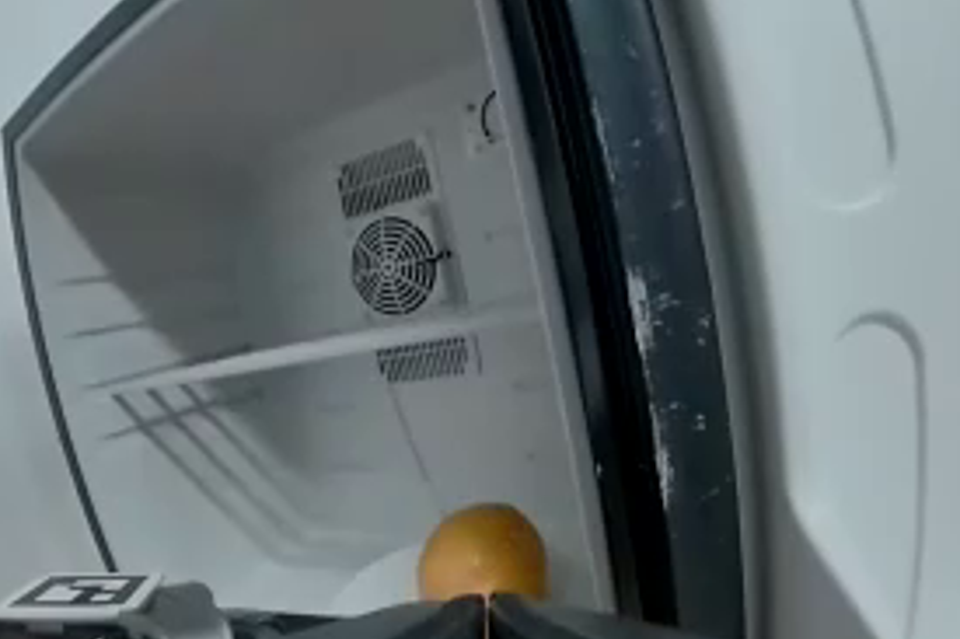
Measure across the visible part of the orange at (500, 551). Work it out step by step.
Real span ≈ 6.6 cm
Opposite edges: (420, 551), (546, 551)
Span in pixels = 546 − 420 = 126 px
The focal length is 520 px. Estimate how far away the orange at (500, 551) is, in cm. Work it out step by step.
Distance = focal length × real span ÷ span in pixels = 520 × 6.6 ÷ 126 = 27.2 cm
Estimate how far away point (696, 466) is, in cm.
11.4
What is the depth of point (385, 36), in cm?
29.2
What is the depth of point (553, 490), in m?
0.396
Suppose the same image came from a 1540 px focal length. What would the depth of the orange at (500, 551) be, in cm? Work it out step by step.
Distance = focal length × real span ÷ span in pixels = 1540 × 6.6 ÷ 126 = 80.7 cm
